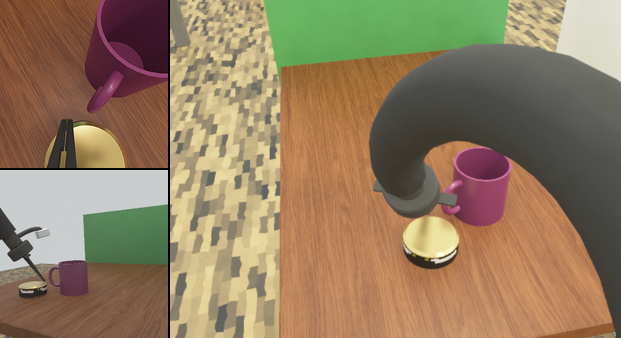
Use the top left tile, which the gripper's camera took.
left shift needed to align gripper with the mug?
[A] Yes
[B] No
B
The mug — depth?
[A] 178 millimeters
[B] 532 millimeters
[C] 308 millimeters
A
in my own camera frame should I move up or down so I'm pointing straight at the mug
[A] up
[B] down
A
